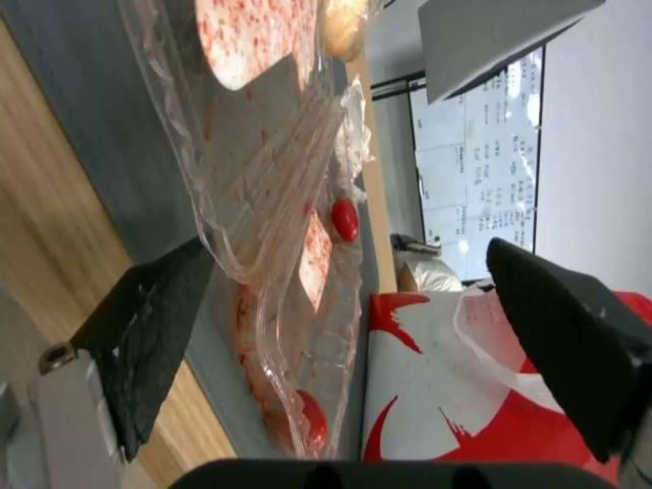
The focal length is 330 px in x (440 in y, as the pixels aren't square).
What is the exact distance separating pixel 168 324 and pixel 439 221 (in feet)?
10.394

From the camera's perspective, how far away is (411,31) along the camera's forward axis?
8.194 feet

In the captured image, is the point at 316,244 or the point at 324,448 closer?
the point at 324,448

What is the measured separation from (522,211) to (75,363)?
3.195 meters

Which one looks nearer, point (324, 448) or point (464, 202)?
point (324, 448)

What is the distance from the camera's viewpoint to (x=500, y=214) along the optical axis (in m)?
2.827

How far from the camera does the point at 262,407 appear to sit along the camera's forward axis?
0.571 feet

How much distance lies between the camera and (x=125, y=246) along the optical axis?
0.341 ft

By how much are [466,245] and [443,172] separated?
63.6cm

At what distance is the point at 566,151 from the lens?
8.042 feet

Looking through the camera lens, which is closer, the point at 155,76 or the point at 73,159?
the point at 73,159

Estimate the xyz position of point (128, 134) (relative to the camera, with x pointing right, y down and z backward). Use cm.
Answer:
(-6.4, -2.7, -10.8)

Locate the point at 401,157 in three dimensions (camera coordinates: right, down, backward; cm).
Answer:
(69.4, -57.9, -297.6)

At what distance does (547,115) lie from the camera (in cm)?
237.7

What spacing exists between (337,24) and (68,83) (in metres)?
0.238

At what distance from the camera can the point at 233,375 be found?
15.5 centimetres

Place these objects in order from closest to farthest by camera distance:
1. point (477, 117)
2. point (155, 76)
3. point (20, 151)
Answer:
point (20, 151) < point (155, 76) < point (477, 117)

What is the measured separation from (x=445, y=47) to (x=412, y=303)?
4.619ft

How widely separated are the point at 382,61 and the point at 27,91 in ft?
9.292

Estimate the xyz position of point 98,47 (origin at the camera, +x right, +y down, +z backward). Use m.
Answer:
(-0.069, -0.045, -0.100)

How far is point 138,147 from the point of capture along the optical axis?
0.366 ft

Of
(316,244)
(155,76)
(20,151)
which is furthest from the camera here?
(316,244)

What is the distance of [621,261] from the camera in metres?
2.747
